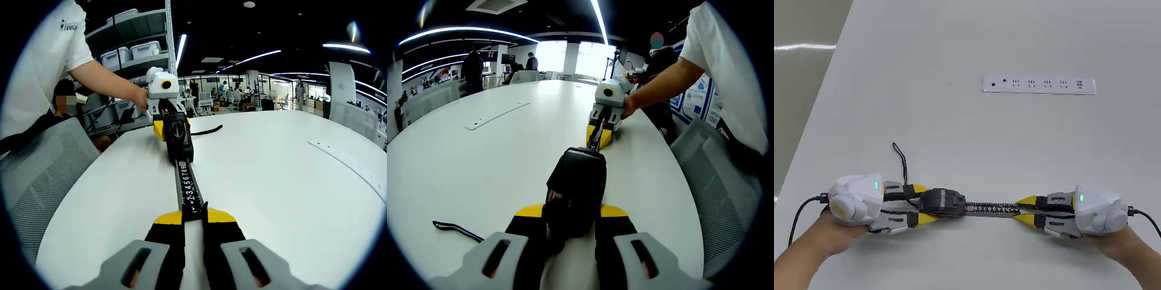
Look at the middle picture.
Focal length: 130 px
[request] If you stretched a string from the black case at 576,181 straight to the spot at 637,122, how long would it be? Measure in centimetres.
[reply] Roughly 50.8 centimetres.
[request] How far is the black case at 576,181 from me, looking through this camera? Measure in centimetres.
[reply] The depth is 8.7 centimetres.
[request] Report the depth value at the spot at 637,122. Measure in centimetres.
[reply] 50.0 centimetres, roughly.
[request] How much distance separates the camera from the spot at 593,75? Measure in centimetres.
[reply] Looks like 490.7 centimetres.
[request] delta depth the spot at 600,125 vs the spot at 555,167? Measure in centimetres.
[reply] The spot at 600,125 sits 23.0 centimetres further back.
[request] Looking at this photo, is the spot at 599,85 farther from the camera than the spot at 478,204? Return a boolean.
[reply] True
